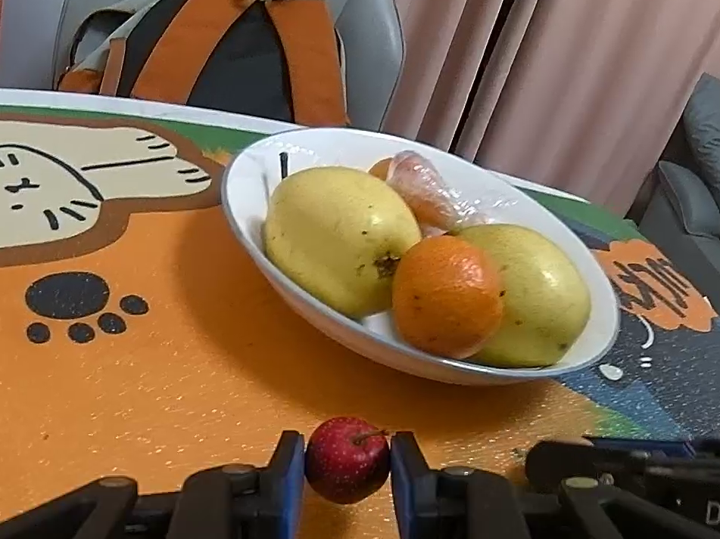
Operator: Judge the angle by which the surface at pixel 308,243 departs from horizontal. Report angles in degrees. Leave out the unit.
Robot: 66
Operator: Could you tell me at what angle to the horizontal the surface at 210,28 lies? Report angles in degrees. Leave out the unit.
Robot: 32
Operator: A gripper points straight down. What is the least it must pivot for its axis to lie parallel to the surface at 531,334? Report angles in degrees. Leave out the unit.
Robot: 20
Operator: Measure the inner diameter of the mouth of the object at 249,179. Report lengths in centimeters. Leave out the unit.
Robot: 19.3
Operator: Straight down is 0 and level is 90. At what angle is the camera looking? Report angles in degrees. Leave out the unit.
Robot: 57
